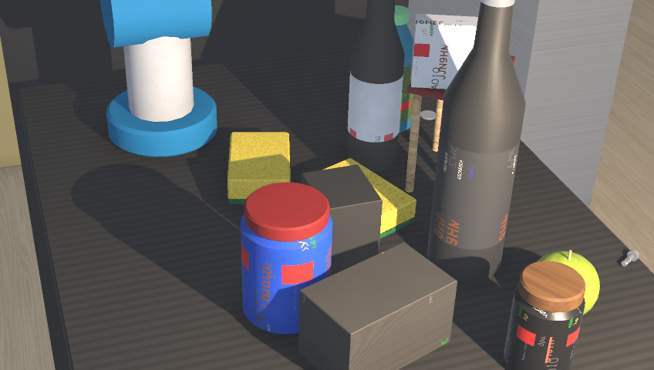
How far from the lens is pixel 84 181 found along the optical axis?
1127 millimetres

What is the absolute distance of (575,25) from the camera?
209.1cm

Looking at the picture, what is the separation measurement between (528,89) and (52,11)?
113.2cm

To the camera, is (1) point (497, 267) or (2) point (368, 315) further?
(1) point (497, 267)

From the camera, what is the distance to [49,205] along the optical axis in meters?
1.086

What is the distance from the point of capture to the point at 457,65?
1030 millimetres

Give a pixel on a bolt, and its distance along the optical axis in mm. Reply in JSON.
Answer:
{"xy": [630, 257], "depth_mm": 1022}

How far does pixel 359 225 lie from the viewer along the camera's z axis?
94.4 centimetres

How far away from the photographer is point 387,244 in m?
1.043

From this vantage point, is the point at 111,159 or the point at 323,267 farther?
the point at 111,159

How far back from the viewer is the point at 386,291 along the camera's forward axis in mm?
863

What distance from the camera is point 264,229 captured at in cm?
85.8

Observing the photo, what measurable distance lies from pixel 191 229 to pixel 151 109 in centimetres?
18.7

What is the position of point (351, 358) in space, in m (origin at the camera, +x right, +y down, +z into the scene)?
(0.020, 0.145, 0.831)

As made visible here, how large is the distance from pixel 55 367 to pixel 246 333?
2.814 feet

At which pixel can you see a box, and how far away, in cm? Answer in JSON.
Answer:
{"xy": [377, 313], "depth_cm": 83.8}

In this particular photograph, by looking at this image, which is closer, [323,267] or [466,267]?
[323,267]

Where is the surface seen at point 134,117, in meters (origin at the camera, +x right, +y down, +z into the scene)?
(-0.229, -0.080, 1.183)

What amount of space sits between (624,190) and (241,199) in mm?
1596
